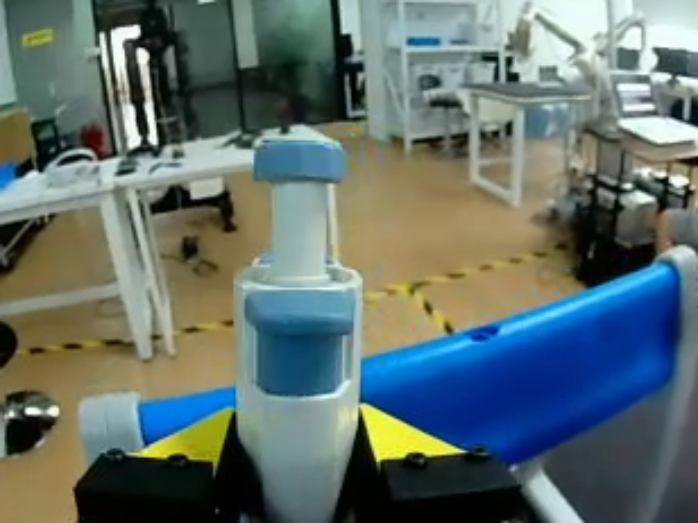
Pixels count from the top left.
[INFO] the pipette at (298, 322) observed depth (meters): 0.09
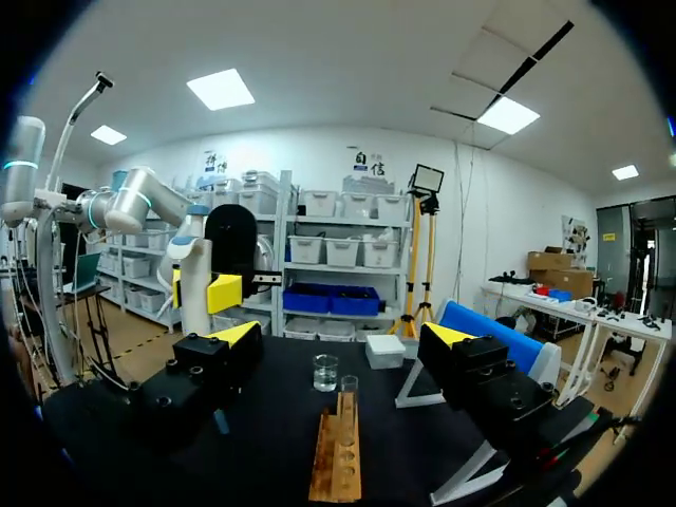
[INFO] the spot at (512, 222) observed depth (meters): 2.50
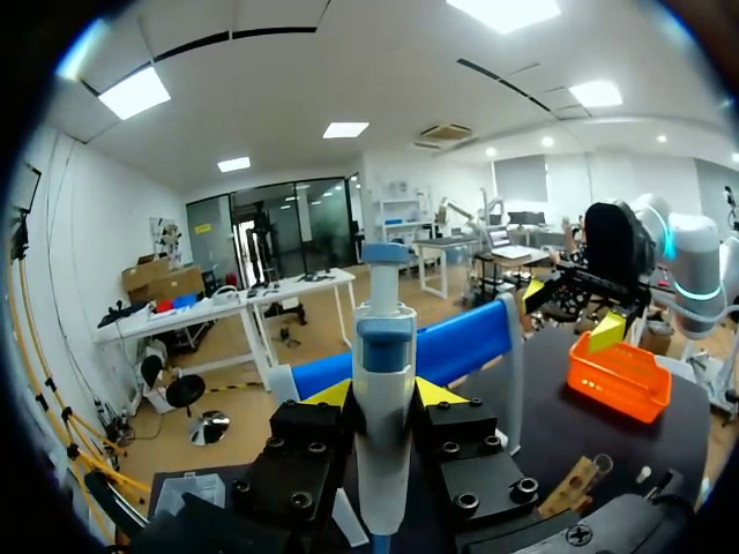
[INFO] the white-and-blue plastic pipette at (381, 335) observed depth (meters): 0.09
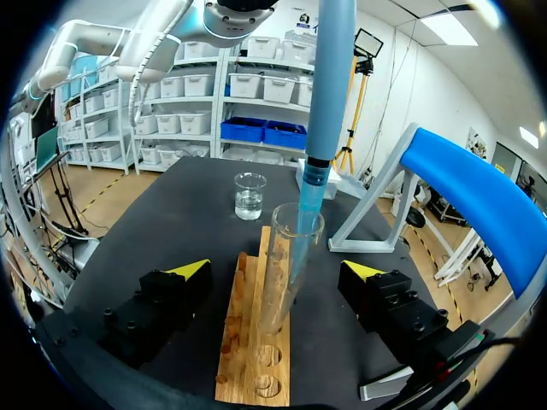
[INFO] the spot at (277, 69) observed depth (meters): 1.67
